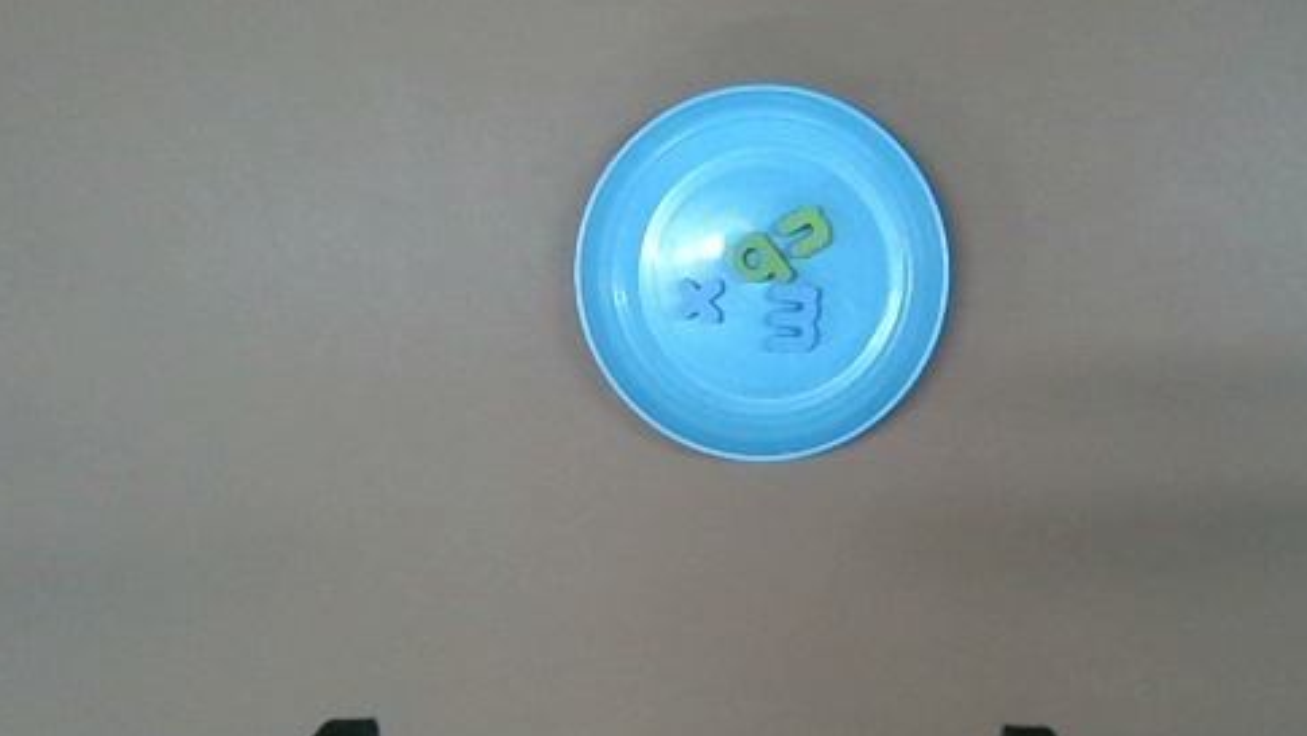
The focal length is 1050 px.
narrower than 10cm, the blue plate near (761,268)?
no
